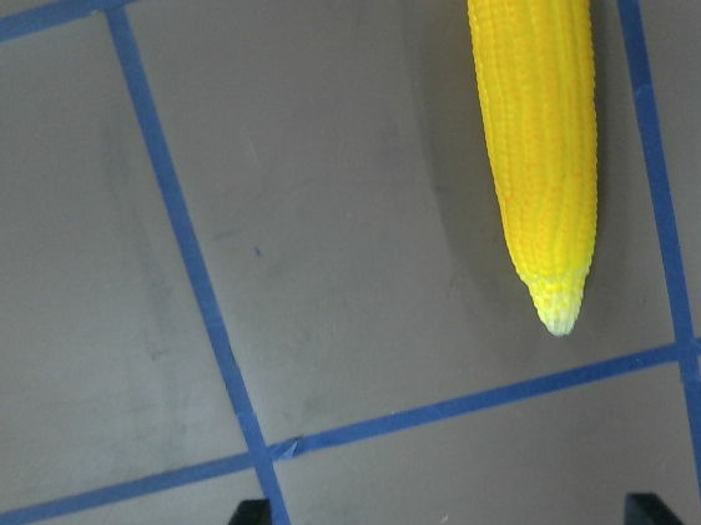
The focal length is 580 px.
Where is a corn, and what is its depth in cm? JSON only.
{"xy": [533, 50], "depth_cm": 23.7}
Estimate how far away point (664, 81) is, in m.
0.282
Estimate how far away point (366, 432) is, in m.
0.315
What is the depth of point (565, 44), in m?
0.237
